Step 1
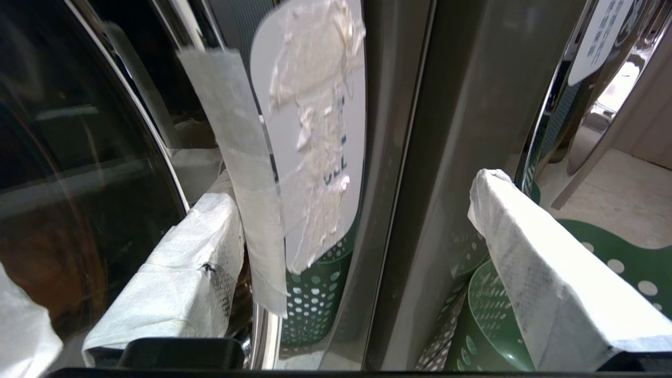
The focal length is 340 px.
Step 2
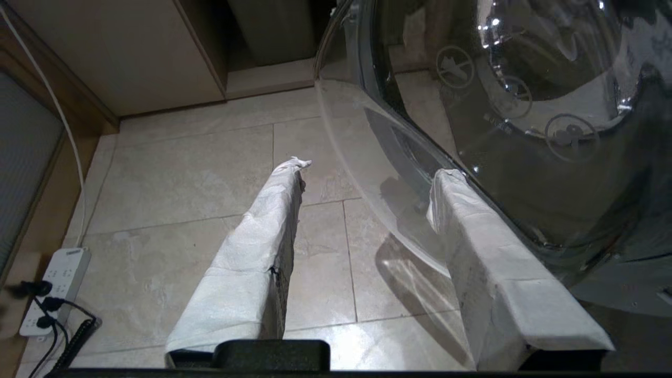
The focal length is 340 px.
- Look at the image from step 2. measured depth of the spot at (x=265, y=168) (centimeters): 114.5
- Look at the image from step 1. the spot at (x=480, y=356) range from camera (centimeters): 31.7
